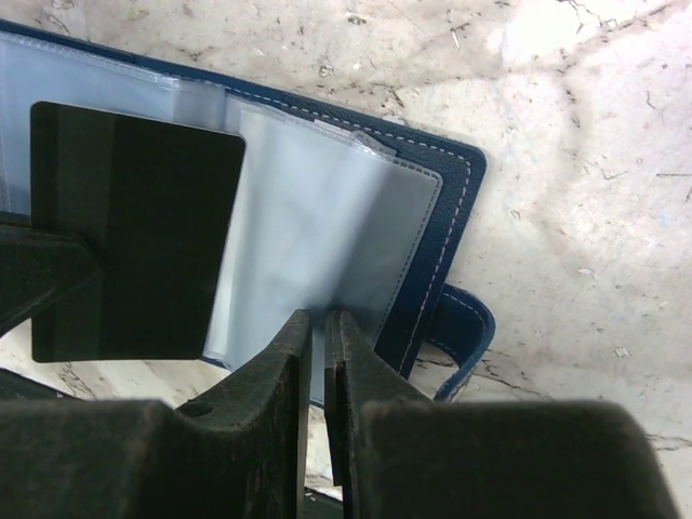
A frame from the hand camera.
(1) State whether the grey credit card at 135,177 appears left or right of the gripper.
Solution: left
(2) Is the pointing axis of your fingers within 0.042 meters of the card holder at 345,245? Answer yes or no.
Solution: Yes.
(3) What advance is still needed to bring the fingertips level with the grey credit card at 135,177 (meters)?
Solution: 0.022
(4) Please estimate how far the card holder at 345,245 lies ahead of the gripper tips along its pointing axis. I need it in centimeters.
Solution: 1.1
